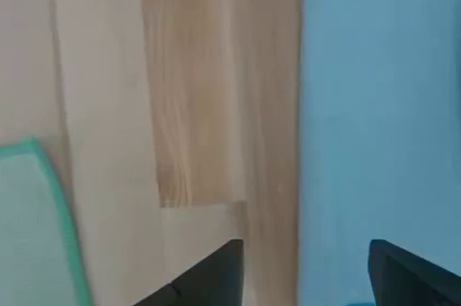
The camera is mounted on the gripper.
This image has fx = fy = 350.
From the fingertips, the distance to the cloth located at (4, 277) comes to 0.164 meters.
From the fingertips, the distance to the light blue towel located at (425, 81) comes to 0.113 meters.
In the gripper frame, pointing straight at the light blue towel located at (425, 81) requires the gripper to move up.
